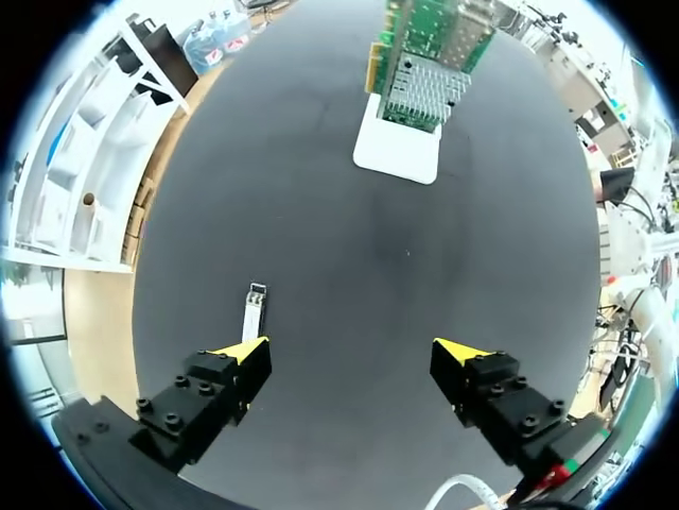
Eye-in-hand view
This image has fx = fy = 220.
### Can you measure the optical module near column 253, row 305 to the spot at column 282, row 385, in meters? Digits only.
0.078

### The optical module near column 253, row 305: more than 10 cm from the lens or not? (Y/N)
Y

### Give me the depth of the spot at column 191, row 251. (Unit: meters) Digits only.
0.181

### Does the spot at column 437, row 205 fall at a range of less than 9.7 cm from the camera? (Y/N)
N

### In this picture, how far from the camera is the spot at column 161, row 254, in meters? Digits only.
0.179

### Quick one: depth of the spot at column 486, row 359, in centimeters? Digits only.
7.2

